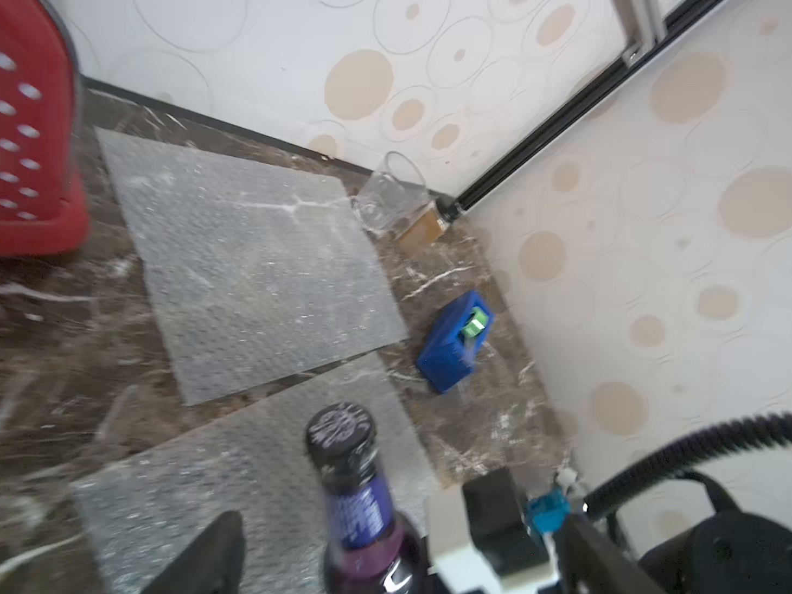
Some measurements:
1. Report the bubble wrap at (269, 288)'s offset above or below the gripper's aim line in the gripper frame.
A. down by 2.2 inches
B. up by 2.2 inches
A
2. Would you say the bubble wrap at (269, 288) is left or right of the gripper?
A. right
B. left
B
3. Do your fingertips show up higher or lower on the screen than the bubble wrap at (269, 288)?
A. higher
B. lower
B
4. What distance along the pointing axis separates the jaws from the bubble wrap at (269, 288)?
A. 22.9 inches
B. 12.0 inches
B
